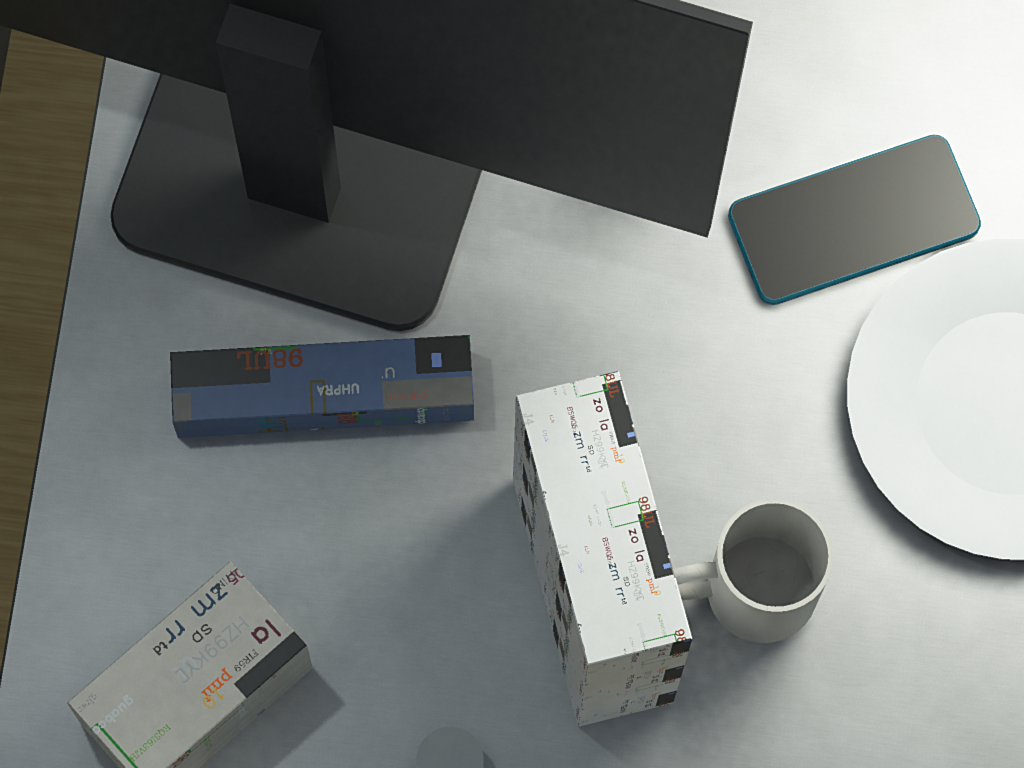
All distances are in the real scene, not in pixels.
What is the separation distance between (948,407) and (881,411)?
0.147 ft

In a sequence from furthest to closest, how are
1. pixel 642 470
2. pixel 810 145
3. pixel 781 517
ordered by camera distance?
1. pixel 810 145
2. pixel 781 517
3. pixel 642 470

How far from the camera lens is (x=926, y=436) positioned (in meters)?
2.126

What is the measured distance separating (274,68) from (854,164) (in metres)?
0.444

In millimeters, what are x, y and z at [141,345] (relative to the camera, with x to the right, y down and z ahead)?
(-237, -25, 2142)

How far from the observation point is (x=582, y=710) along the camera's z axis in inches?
79.68

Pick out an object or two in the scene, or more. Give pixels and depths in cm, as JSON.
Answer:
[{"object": "box", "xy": [599, 548], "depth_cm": 190.5}, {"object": "phone", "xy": [854, 219], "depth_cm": 216.1}]

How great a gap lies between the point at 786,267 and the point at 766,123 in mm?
102

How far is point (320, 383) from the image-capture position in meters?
2.097

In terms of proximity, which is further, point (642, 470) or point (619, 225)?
point (619, 225)

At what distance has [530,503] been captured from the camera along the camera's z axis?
2.019 metres

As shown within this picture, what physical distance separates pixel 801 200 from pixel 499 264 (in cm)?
20.0

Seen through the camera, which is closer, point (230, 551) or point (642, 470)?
point (642, 470)

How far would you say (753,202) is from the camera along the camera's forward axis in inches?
85.19

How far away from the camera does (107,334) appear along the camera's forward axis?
2.144 m

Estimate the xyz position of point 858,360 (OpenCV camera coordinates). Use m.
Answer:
(0.220, -0.015, 2.126)

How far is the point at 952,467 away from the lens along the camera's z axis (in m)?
2.121

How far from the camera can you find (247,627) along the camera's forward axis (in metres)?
2.019
